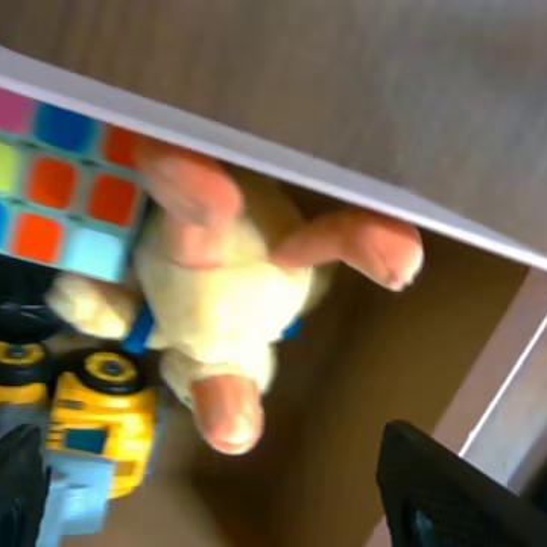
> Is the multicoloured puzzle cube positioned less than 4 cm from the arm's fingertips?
No
